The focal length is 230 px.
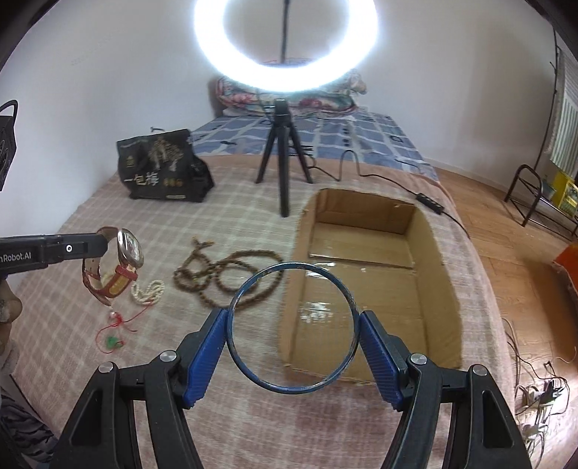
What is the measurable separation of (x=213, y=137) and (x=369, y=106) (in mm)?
1135

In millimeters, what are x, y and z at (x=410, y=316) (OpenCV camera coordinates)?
(147, 96, 237)

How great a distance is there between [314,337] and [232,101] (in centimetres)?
118.1

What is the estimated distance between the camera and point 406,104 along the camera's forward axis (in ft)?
4.156

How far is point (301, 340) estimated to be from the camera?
0.727 feet

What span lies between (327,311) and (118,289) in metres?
0.212

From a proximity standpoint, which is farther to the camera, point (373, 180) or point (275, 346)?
point (373, 180)

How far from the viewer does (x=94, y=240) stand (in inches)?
5.26

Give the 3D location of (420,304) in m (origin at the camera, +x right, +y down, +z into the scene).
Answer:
(0.168, 0.087, 0.249)

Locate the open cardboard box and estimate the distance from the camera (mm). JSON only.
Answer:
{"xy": [427, 260], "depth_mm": 261}

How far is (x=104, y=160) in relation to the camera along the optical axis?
524 mm

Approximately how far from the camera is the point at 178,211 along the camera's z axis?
41.2 cm

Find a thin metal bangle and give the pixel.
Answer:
[236, 301]

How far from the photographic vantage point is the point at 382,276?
285 mm

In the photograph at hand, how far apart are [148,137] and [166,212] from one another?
0.163 metres

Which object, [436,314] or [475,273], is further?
[475,273]

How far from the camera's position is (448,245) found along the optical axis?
0.336 meters

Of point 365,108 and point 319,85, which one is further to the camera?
point 365,108

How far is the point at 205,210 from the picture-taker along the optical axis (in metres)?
0.412
